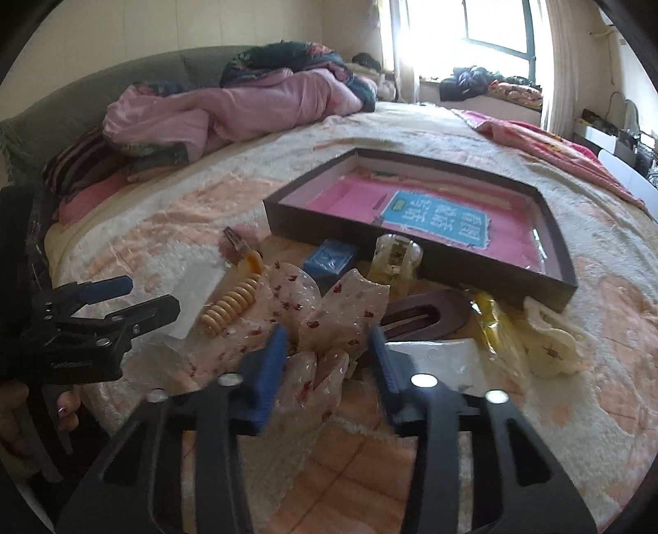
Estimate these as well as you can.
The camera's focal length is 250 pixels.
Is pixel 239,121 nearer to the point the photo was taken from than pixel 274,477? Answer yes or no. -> No.
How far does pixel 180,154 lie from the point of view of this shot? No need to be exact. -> About 59 cm.
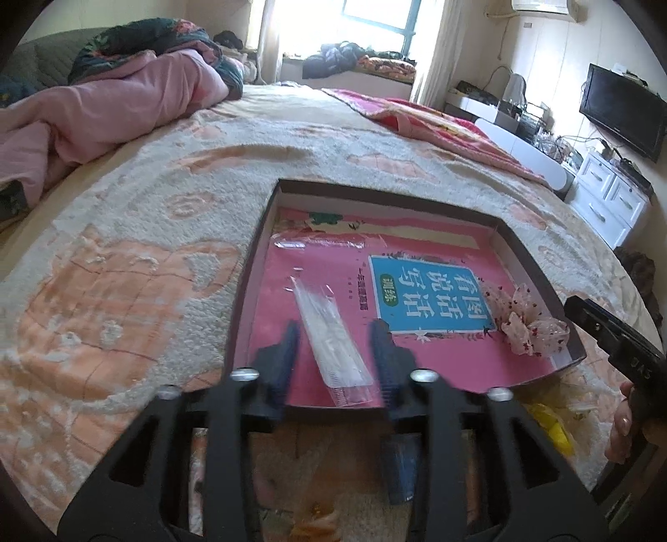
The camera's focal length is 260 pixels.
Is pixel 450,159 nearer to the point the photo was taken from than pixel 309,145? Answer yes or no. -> No.
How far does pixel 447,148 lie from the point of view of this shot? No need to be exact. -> About 64 cm.
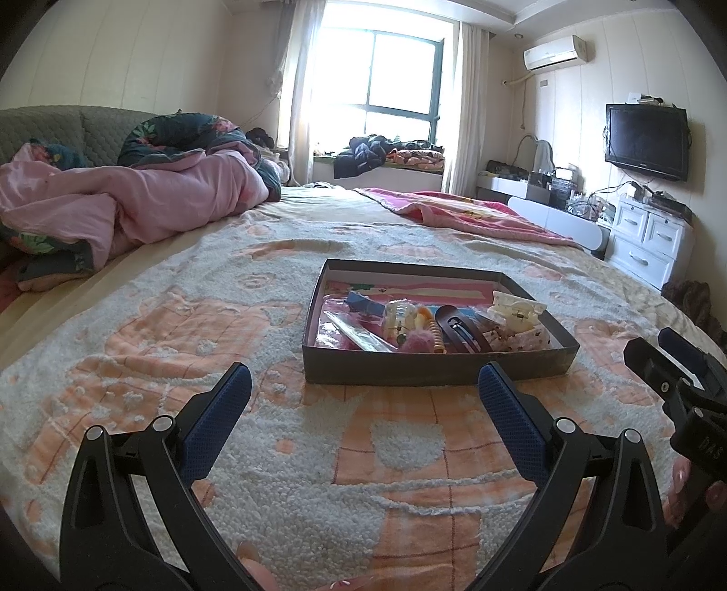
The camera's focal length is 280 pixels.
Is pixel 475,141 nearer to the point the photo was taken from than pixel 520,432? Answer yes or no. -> No.
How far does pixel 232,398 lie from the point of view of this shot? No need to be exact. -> About 9 cm.
